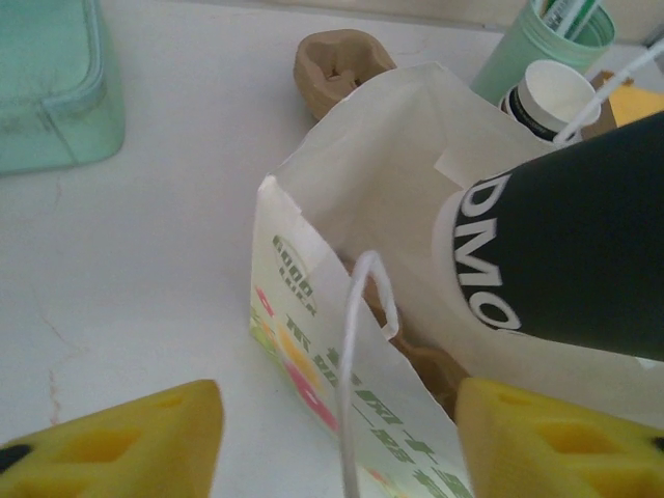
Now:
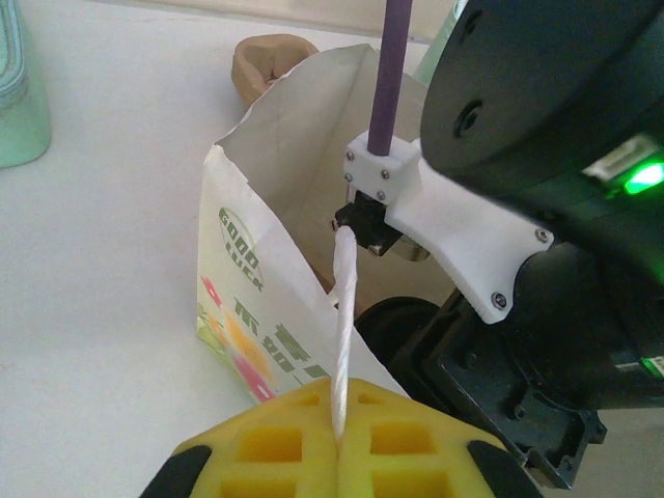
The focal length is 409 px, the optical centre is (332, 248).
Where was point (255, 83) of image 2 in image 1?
[316, 82]
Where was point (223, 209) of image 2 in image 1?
[277, 236]
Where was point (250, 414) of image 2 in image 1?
on the gripper
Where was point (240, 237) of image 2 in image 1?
[294, 265]
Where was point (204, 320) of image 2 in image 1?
[257, 322]
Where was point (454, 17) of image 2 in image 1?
[534, 11]
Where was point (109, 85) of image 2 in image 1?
[177, 83]
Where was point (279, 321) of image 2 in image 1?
[331, 345]
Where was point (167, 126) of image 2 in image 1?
[229, 123]
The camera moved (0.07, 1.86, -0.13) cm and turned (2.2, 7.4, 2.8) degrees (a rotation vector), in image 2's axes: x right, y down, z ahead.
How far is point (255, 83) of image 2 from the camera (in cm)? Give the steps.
In image 1: (316, 82)
Lens distortion: small
With the camera's turn undone = (316, 82) rotated by (-2.2, -7.4, -2.8) degrees = (255, 100)
Shift in y = 100 - 83 = 17 px
Pixels from centre = 100 - 248 = -148 px
Depth = (focal length * move down - pixels from centre * move ahead) / shift = (409 * 1.86 - (-148) * (-0.13)) / 17 = (760.74 - 19.24) / 17 = 741.5 / 17 = 43.6 cm
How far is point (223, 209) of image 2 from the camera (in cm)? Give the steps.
In image 1: (277, 236)
Lens distortion: small
With the camera's turn undone = (277, 236) rotated by (-2.2, -7.4, -2.8) degrees = (222, 256)
Shift in y = 256 - 209 = 47 px
Pixels from centre = 256 - 248 = 8 px
Depth = (focal length * move down - pixels from centre * move ahead) / shift = (409 * 1.86 - 8 * (-0.13)) / 47 = (760.74 - (-1.04)) / 47 = 761.78 / 47 = 16.2 cm
